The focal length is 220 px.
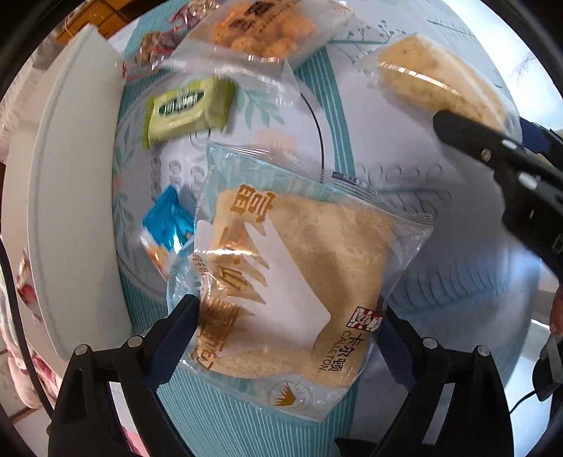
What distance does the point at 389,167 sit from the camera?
10.6cm

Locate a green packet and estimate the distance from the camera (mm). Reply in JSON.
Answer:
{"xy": [186, 109], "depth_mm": 117}

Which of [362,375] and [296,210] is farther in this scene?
[362,375]

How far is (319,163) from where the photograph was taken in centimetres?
11.2

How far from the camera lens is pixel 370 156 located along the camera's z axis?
107 millimetres

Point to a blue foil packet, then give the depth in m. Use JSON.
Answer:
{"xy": [169, 225], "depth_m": 0.126}

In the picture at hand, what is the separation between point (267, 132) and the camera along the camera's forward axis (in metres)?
0.11

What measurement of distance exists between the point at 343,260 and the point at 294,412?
0.283ft

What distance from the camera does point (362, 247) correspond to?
0.260ft

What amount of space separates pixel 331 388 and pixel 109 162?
227 mm

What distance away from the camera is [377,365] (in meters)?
0.11

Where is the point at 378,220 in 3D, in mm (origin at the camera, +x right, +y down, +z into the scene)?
(39, -7, 81)

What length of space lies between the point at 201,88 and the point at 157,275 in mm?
133

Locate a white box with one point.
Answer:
[70,196]

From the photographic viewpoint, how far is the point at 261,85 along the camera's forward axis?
11.1cm

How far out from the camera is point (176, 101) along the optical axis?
11.9 centimetres

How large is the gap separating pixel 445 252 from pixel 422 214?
0.03 metres

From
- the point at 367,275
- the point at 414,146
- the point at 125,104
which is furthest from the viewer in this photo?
the point at 125,104

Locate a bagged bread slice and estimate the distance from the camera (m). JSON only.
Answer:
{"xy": [295, 277], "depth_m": 0.081}

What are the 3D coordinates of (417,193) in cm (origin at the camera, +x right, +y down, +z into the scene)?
(7.8, -2.6, 10.5)

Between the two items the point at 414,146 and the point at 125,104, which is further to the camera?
the point at 125,104
